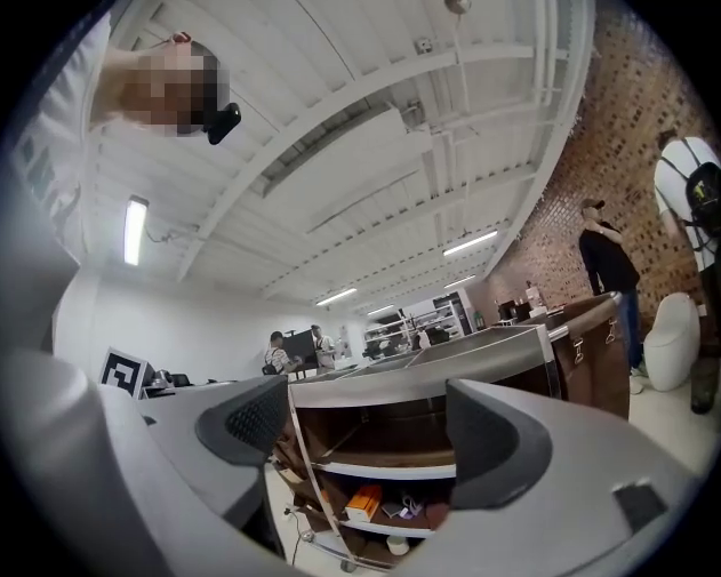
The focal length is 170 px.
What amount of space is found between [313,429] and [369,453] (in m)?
0.23

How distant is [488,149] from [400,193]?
4.527 feet

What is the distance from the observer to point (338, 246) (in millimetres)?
2983

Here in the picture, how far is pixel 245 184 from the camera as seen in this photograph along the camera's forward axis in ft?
4.38

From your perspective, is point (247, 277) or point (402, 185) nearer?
point (402, 185)

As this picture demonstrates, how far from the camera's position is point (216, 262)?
243.6 cm

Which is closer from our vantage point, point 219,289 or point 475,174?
point 475,174

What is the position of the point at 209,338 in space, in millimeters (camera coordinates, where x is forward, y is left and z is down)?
(2503, 2746, 897)

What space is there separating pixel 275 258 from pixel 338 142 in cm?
227.2

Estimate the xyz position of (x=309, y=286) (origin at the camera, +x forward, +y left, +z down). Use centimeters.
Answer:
(426.0, 129.6, -5.9)

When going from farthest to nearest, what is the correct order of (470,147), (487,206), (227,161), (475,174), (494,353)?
(487,206), (475,174), (470,147), (227,161), (494,353)

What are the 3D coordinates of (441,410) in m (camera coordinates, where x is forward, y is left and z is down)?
(0.658, -0.377, 0.572)

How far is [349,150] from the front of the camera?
3.972 ft

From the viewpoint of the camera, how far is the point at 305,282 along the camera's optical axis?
4.04m

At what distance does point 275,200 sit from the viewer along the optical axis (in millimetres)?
1500

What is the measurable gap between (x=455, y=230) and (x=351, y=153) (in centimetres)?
301.4

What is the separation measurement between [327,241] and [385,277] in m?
2.06

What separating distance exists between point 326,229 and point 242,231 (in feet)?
3.94

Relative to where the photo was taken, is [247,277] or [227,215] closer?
[227,215]

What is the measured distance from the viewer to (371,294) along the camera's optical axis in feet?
16.76

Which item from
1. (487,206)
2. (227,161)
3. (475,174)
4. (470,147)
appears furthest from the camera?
(487,206)

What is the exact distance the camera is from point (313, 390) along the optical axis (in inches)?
18.75

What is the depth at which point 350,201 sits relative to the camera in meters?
1.78
